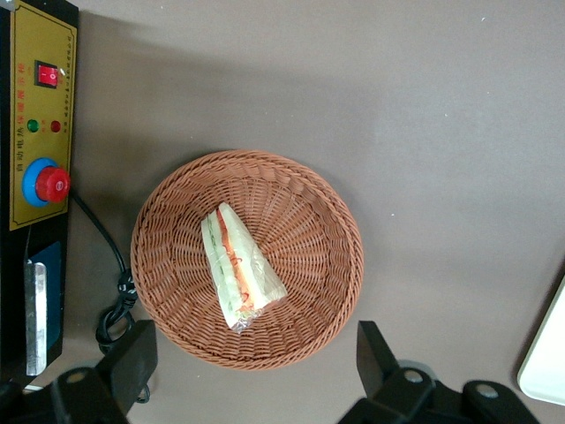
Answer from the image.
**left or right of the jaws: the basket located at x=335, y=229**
right

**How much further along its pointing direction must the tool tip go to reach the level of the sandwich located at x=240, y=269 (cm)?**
about 21.7 cm

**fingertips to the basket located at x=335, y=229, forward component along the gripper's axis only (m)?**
about 0.267 m

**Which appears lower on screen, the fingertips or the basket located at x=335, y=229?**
the fingertips

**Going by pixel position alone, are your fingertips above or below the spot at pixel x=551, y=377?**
above

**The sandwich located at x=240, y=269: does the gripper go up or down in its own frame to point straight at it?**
down

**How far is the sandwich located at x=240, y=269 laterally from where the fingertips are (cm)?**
left: 3.6 cm

